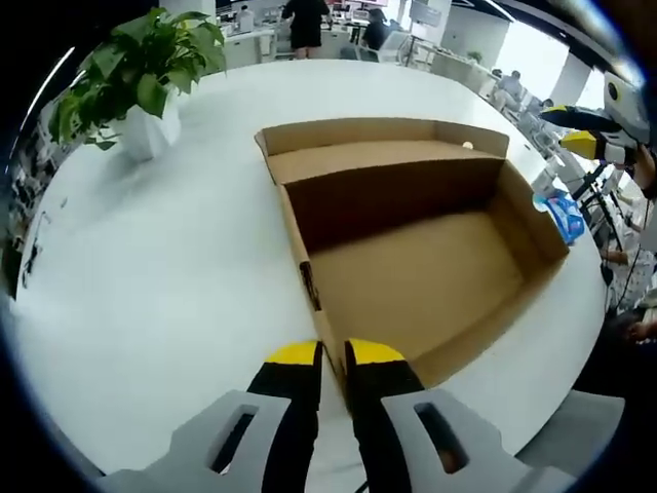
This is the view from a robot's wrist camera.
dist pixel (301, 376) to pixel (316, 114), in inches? 16.4 inches.
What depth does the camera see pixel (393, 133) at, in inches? 11.7 inches.
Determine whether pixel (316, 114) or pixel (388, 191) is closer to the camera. Pixel (388, 191).
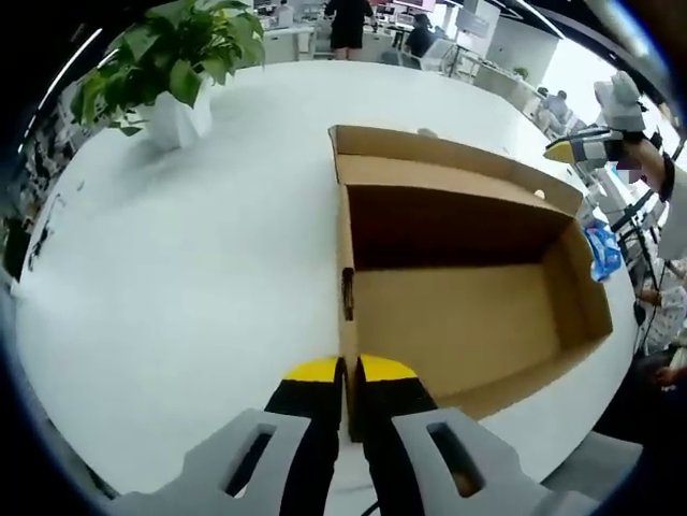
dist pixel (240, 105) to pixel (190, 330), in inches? 18.6 inches.
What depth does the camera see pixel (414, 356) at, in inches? 6.6 inches.
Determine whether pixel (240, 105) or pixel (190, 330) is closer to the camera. Pixel (190, 330).
